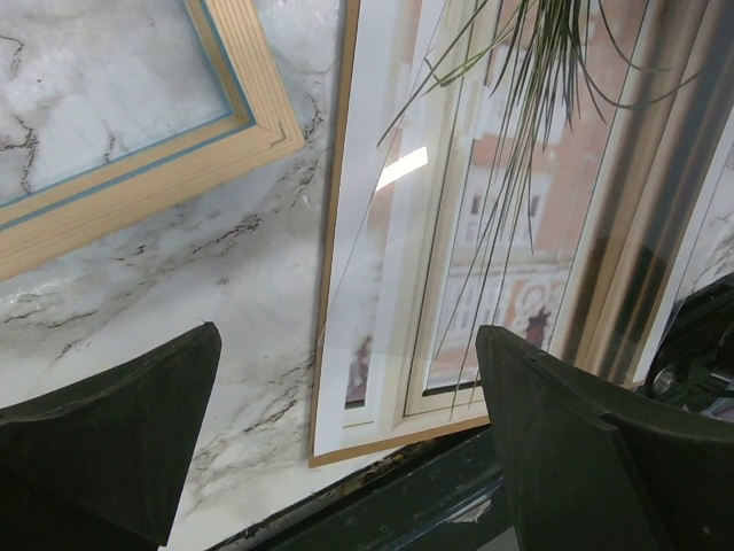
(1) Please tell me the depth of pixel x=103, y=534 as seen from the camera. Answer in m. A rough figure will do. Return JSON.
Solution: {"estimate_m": 0.08}
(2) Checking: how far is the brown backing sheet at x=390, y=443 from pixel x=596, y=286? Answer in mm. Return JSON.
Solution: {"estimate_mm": 176}
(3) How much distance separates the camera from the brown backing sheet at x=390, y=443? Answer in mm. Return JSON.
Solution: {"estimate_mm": 271}
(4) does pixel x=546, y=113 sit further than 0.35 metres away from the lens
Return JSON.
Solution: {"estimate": false}
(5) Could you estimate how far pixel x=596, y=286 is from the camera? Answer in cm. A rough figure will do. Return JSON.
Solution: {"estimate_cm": 31}
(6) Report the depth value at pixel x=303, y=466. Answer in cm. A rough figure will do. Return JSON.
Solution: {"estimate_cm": 26}
